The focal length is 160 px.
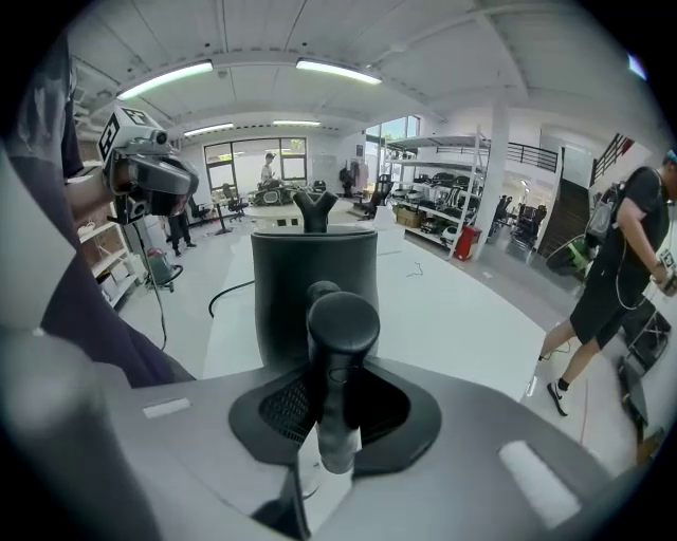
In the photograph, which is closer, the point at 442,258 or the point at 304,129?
the point at 442,258

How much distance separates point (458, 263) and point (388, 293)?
2489 mm

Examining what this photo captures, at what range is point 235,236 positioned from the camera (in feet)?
9.914

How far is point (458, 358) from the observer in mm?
182

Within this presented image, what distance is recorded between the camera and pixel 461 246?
2.120m

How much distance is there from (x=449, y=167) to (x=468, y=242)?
4.373 ft

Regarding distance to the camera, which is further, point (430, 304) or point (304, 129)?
point (304, 129)

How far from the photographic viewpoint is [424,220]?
2.868 metres

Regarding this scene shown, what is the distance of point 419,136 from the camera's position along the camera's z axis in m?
2.063

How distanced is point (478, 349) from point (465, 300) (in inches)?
5.01

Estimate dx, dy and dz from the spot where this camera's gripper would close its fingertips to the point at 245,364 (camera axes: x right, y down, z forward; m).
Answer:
(-0.114, 0.064, 0.069)

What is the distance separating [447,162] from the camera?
1.857 metres

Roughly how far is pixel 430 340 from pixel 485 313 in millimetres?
166

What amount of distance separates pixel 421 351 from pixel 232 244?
130.77 inches

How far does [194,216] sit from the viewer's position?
3.922 meters

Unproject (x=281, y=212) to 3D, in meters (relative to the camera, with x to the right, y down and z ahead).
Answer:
(-0.402, -0.438, 1.052)

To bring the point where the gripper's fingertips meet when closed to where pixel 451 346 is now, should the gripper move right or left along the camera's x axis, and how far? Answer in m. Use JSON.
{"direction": "right", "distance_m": 0.177}

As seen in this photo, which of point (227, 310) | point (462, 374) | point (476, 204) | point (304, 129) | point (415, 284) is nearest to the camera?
point (462, 374)

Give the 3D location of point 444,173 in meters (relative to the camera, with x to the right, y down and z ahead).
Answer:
(1.727, -1.648, 2.065)

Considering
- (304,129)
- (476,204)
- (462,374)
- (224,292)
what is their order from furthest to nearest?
(304,129) > (476,204) > (224,292) > (462,374)

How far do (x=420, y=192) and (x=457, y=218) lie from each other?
0.995 metres

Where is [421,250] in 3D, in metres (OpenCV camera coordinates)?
(0.275, -0.079, 0.493)

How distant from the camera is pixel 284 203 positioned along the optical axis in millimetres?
1370

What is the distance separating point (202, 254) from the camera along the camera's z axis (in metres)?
2.367

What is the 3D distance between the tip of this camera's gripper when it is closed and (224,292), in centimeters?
29.4

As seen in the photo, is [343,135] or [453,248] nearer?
[453,248]

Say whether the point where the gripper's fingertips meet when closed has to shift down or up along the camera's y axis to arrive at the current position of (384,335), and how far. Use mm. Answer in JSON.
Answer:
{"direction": "down", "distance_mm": 38}
